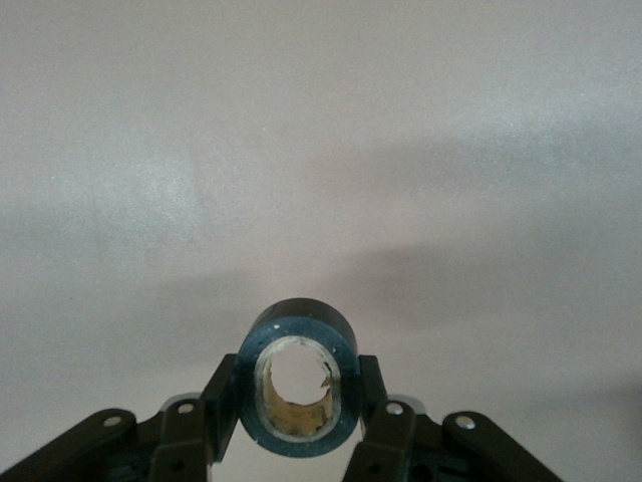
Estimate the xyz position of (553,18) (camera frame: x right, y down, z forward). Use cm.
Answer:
(13.5, -13.4, 22.7)

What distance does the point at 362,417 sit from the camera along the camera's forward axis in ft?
0.430

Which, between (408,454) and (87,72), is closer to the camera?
(408,454)

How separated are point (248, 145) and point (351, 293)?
0.380ft

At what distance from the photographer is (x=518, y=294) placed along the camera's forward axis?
0.256 metres

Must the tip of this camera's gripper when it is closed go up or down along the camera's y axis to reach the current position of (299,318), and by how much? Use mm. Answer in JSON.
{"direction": "up", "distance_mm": 37}

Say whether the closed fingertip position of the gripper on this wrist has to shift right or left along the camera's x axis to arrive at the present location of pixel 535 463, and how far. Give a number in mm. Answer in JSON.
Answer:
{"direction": "right", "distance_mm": 61}

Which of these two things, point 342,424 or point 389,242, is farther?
point 389,242

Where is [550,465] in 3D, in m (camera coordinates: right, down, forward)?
(0.162, 0.157, 0.276)

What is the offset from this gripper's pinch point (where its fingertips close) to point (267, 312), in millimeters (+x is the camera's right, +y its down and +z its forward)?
(-12, -36, -14)

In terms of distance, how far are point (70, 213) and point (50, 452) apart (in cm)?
19.8

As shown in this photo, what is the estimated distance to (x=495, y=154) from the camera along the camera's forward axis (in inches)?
9.48

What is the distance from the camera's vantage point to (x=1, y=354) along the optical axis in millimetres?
269

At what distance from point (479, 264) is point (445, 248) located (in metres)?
0.025

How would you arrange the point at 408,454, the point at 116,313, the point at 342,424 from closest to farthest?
the point at 408,454 < the point at 342,424 < the point at 116,313

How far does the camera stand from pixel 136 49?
23.4 cm

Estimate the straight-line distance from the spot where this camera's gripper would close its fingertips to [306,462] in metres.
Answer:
0.149

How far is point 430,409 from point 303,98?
0.224 metres

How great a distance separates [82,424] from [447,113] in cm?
23.3

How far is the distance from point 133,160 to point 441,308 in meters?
0.221

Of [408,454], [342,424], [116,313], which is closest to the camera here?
[408,454]

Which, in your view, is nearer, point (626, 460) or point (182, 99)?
point (182, 99)

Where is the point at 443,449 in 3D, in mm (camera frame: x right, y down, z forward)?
(32, 55, 105)

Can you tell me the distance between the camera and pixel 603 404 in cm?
26.7

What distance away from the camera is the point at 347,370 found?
136 millimetres

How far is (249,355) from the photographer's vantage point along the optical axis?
0.453 ft

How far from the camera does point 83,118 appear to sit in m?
0.241
